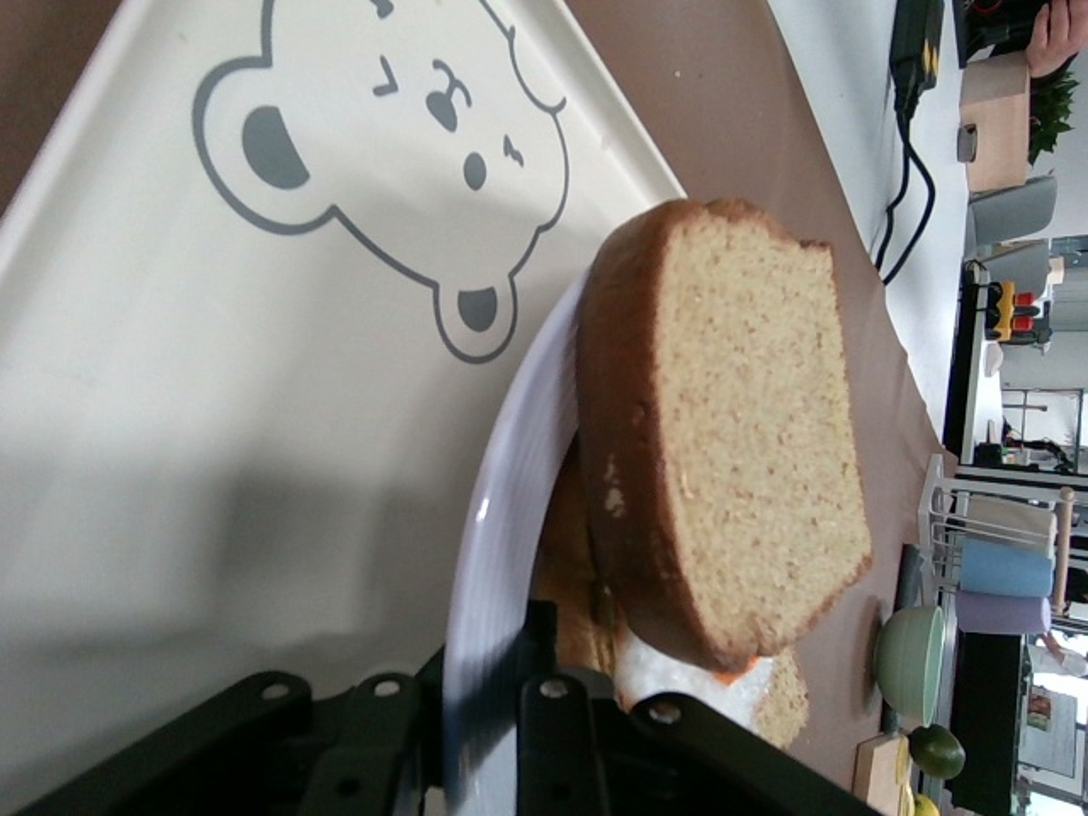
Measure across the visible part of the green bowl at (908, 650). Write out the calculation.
Actual size ~ 11.8 cm
Edge pixels: (900, 713), (914, 607)
Size in the image = sqrt((914 - 900)**2 + (713 - 607)**2) = 107 px
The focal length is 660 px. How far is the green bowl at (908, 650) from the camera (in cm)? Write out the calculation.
Distance = focal length * actual size / size in the image = 660 * 11.8 / 107 = 72.8 cm
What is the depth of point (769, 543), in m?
0.162
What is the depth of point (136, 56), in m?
0.119
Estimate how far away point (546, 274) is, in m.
0.218
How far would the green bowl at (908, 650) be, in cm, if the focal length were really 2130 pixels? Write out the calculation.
Distance = focal length * actual size / size in the image = 2130 * 11.8 / 107 = 234.9 cm
